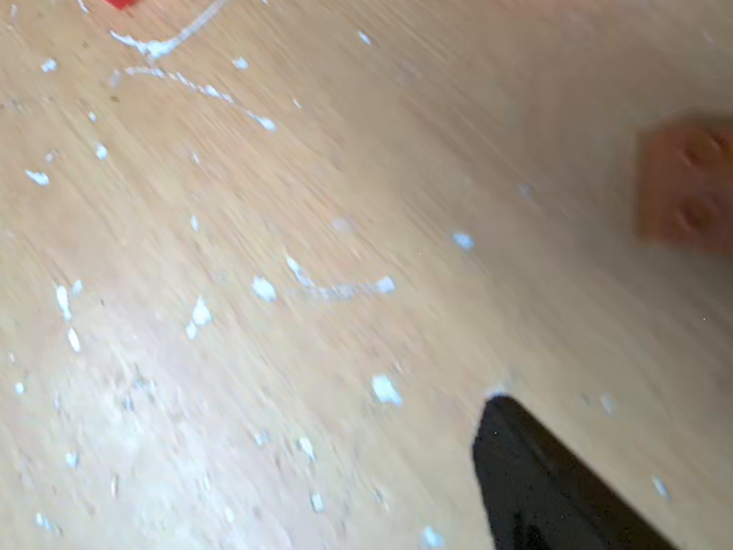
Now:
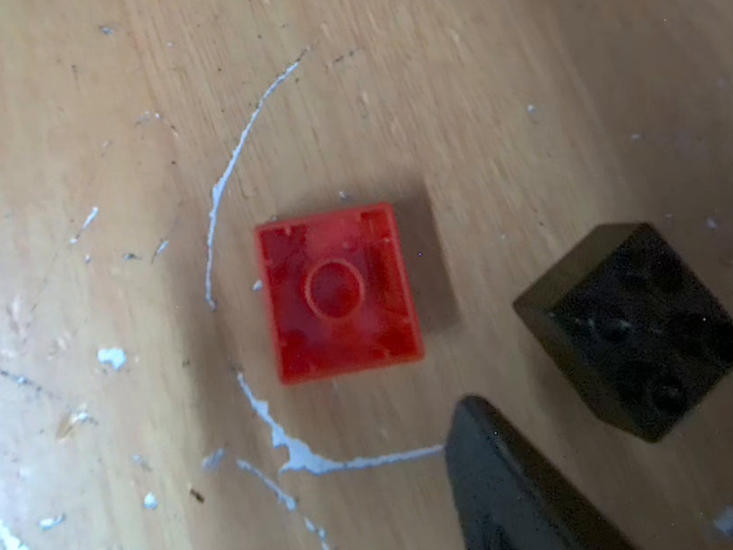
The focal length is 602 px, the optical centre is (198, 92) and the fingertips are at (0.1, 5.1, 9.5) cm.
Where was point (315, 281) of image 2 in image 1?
out of view
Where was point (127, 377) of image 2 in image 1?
[59, 69]
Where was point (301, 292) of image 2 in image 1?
out of view
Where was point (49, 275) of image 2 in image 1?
[4, 49]
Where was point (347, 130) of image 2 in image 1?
out of view
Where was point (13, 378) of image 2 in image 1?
[7, 105]
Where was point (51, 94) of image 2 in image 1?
out of view
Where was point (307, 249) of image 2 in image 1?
out of view
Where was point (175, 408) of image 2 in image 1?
[87, 67]
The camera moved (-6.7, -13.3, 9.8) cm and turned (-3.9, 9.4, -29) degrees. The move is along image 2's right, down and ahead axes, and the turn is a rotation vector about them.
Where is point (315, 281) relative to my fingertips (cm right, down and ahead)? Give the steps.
In image 1: out of view, so can't triangulate
Depth: about 13.6 cm
Right of the camera: about 2.7 cm
Down from the camera: about 4.0 cm
From the fingertips = (right, down, depth) - fingertips = (2.7, 4.0, 13.6) - (0.1, 5.1, 9.5) = (2.6, -1.1, 4.1) cm
Is that point where the fingertips would close? no
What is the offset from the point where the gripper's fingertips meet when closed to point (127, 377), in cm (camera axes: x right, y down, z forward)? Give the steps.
In image 1: (59, 69)
Lens distortion: small
With the camera's turn undone = (59, 69) rotated by (3.9, -9.4, 29) degrees = (-6, -67)
Disparity in y = -67 - 377 = -444 px
Pixels from centre = -67 - 92 = -159 px
Depth = (focal length * move down - pixels from centre * move ahead) / disparity = (602 * (-13.3) - (-159) * 9.8) / (-444) = (-8006.6 - (-1558.2)) / (-444) = -6448.4 / (-444) = 14.5 cm
Right of the camera: about -1.7 cm
Down from the camera: about 6.4 cm
From the fingertips = (right, down, depth) - fingertips = (-1.7, 6.4, 14.5) - (0.1, 5.1, 9.5) = (-1.8, 1.3, 5.0) cm
Is that point where the fingertips would close? no
